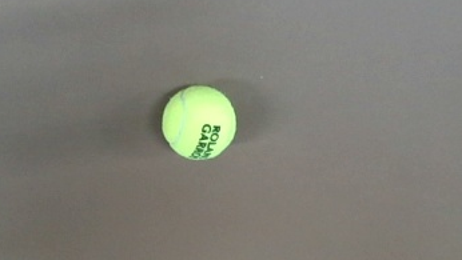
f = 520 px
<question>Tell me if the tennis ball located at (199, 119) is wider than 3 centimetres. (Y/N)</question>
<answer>Y</answer>
